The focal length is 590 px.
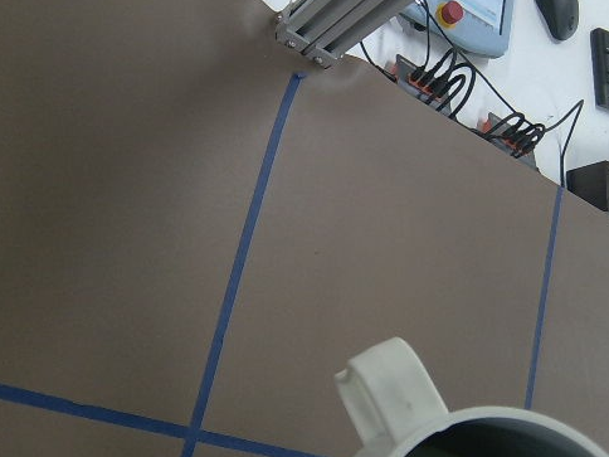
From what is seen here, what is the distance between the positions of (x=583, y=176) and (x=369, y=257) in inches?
19.93

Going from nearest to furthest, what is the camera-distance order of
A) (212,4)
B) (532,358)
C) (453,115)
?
(212,4) → (532,358) → (453,115)

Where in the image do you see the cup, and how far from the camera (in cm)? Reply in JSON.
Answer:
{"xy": [516, 447], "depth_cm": 22.8}

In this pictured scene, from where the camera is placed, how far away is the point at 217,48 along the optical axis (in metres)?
0.55

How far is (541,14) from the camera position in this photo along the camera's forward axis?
977 millimetres

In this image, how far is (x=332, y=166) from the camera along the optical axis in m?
0.59

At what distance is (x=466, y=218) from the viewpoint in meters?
0.68

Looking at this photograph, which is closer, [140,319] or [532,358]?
[140,319]

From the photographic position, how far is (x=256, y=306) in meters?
0.53

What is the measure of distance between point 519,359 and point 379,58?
422 millimetres

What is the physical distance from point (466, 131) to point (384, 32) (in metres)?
0.20

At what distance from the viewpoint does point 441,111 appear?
0.77m

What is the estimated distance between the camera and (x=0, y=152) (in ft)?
1.46

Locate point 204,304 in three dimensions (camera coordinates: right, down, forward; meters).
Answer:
(-0.086, 0.065, 0.504)

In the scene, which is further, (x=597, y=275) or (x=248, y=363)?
(x=597, y=275)

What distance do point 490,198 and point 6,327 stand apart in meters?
0.53

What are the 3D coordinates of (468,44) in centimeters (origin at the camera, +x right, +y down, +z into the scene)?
(23.3, -26.0, 83.5)

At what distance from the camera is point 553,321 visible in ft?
2.37
